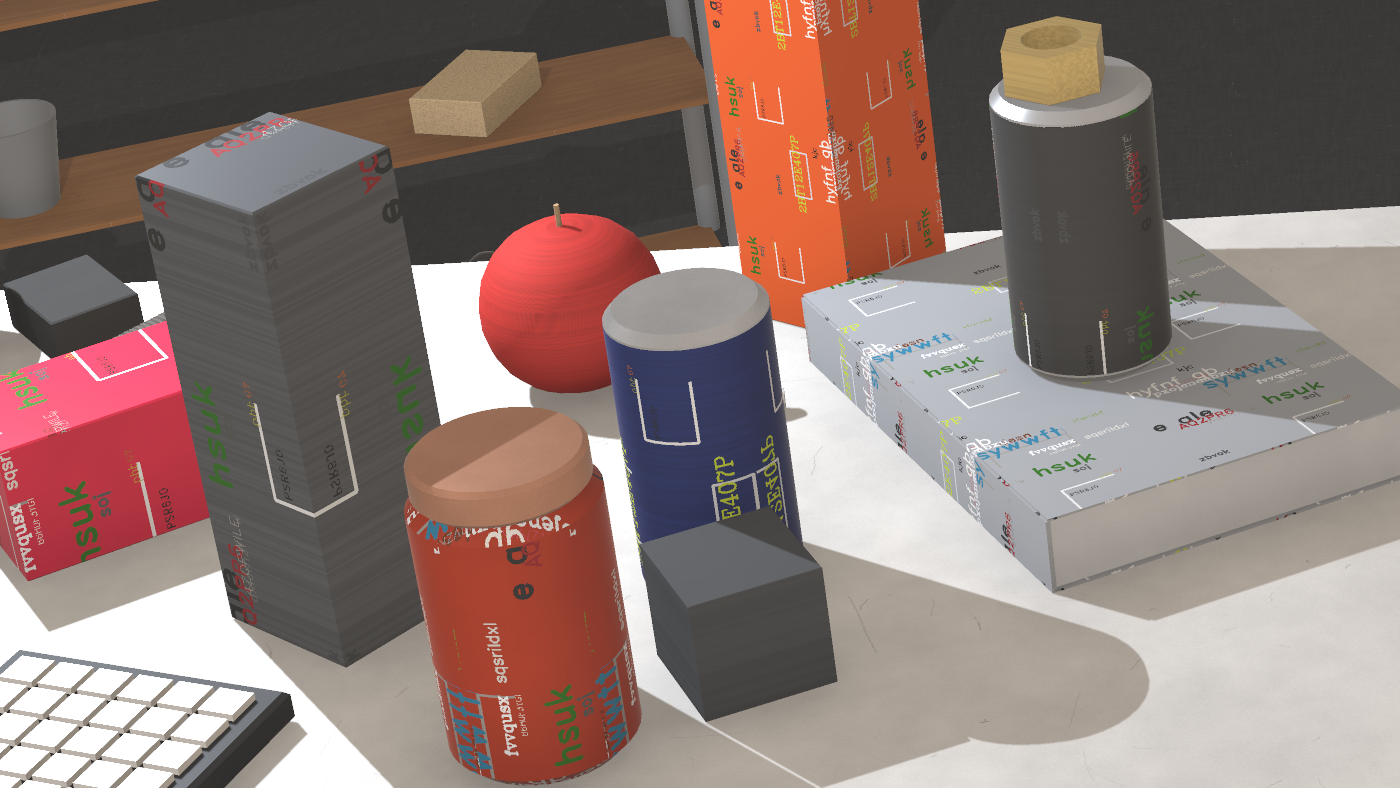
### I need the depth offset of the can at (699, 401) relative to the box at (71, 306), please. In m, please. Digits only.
-0.33

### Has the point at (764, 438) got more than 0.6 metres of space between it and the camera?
yes

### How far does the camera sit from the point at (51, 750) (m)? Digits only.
1.40

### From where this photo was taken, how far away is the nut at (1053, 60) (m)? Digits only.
1.46

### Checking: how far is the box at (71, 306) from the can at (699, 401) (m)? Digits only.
0.44

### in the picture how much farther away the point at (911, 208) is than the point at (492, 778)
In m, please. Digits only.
0.30

